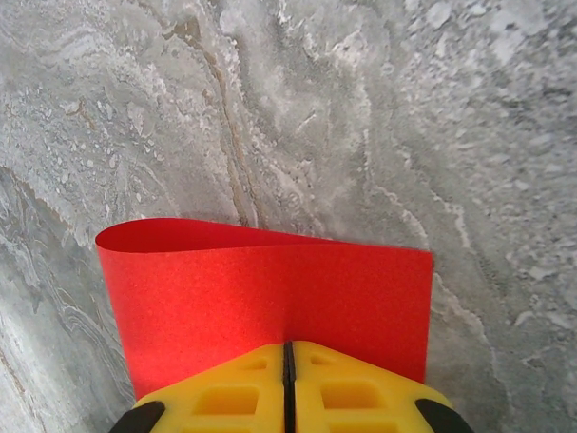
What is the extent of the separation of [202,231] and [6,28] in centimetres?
14.8

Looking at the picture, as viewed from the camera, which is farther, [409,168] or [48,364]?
[48,364]

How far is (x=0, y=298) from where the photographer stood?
22.1 centimetres

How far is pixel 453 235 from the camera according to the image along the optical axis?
69 mm

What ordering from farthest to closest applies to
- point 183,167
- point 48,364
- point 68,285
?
point 48,364 > point 68,285 > point 183,167

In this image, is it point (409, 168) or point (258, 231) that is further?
point (258, 231)

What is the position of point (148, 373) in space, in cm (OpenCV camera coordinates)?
(-4.3, 4.9, 11.4)

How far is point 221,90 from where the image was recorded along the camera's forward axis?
0.097 metres

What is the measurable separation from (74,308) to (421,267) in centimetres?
15.7

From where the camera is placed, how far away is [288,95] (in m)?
0.085

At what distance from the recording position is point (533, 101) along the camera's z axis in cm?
5.9

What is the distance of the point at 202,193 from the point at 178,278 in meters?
0.025

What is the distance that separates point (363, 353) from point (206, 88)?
0.254 feet

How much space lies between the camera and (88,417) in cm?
17.3

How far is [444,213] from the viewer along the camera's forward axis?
0.228ft

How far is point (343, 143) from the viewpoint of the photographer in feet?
0.260

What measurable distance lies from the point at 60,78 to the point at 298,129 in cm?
11.4

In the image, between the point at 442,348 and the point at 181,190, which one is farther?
the point at 181,190

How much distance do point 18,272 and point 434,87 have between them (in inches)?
8.76

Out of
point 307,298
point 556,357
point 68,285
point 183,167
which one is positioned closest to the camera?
point 556,357

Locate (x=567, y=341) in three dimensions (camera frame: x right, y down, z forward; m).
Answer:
(0.046, 0.021, 0.061)

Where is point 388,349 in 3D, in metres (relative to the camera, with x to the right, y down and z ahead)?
(0.021, 0.029, 0.079)

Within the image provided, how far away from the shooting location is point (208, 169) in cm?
10.4
